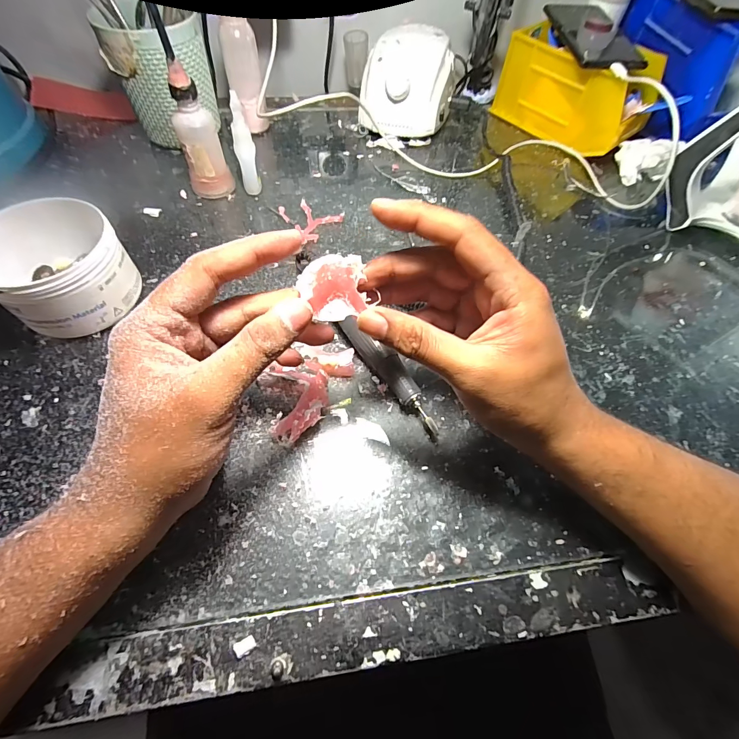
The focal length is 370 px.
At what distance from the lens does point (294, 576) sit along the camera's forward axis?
216mm

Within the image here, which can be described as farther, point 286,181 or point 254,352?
point 286,181

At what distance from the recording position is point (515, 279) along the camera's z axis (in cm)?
18.0

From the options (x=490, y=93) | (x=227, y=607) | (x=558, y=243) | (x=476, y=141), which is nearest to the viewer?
(x=227, y=607)

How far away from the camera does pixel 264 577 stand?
0.703 ft

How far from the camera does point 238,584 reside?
8.37 inches

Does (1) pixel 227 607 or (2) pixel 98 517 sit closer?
(2) pixel 98 517

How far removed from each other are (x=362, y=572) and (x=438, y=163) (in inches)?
17.57

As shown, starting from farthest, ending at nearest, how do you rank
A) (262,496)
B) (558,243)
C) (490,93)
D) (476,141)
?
(490,93), (476,141), (558,243), (262,496)

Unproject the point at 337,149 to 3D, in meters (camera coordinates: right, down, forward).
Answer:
(-0.039, -0.270, 0.452)

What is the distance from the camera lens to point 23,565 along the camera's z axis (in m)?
0.150

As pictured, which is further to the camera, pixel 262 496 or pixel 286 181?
pixel 286 181

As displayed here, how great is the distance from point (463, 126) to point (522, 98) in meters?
0.079

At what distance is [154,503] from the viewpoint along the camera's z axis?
16.2 cm

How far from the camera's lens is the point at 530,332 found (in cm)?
17.9

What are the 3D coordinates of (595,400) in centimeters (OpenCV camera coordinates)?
(17.8, 2.4, 29.1)

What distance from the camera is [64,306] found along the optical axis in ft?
0.859

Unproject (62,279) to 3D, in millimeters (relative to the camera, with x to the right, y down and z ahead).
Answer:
(-212, -62, 255)

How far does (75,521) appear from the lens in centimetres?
15.6

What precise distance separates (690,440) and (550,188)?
310 millimetres

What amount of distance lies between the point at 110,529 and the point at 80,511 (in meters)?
0.015

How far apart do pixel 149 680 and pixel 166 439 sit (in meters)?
0.138

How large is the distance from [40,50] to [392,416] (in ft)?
2.182
